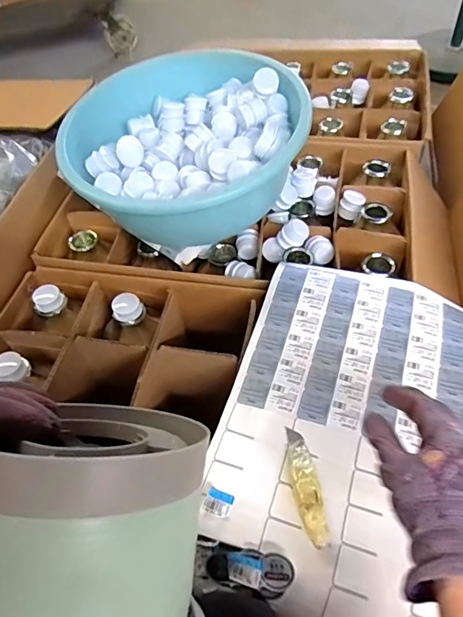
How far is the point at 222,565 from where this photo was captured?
0.447 m

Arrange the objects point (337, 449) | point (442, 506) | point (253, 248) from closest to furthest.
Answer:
1. point (442, 506)
2. point (337, 449)
3. point (253, 248)

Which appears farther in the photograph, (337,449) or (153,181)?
(153,181)

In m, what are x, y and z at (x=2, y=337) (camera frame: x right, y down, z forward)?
(-0.322, 0.041, 0.652)

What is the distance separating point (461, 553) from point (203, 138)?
594mm

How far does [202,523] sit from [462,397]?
319 mm

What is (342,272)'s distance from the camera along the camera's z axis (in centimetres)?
65.9

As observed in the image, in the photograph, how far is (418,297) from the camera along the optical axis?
0.620m

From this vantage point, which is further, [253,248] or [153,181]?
[253,248]

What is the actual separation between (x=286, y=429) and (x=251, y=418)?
4.2 centimetres

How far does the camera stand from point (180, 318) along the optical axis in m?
0.714

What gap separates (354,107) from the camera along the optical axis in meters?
0.982

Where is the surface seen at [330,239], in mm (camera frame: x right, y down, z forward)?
(154, -108, 722)

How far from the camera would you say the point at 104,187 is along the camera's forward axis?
0.654 m

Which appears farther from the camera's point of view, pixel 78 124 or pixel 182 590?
pixel 78 124

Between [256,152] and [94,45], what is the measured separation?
1784mm

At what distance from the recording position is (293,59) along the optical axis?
110.1 centimetres

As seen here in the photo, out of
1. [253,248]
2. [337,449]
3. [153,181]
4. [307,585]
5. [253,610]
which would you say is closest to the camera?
[253,610]

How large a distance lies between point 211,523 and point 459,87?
99.9 cm

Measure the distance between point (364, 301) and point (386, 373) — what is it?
0.348 feet

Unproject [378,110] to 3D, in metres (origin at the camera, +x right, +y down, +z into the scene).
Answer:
(0.303, -0.408, 0.954)

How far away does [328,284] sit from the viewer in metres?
0.636

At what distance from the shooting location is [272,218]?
2.485 feet
